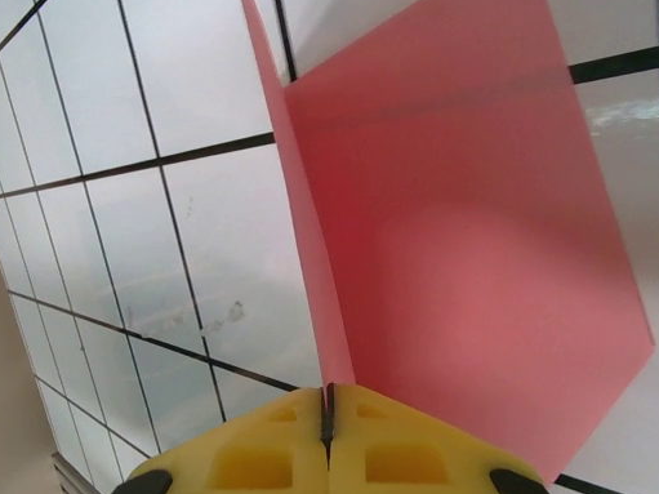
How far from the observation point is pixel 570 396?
0.126m

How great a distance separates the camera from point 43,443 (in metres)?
0.603

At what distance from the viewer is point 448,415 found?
0.153 metres

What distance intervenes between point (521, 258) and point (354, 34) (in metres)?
0.074

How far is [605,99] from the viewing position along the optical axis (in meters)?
0.101

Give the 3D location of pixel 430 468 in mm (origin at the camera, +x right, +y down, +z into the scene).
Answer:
(14, 31, 71)

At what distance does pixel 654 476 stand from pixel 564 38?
9.9 cm

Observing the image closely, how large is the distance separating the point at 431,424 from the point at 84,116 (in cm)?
27.1

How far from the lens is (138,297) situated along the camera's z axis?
29.5 cm

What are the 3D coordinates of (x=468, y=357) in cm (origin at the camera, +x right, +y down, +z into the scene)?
(3.8, 3.0, 14.2)

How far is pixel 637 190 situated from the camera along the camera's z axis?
0.336 ft

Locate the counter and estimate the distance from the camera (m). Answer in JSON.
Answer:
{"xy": [164, 106], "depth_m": 0.216}

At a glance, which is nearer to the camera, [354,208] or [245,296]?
[354,208]

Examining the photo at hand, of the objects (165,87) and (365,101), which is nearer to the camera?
(365,101)

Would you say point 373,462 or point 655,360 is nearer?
point 373,462

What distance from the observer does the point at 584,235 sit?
0.368 ft

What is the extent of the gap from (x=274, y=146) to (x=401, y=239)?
58 mm

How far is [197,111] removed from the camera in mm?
200
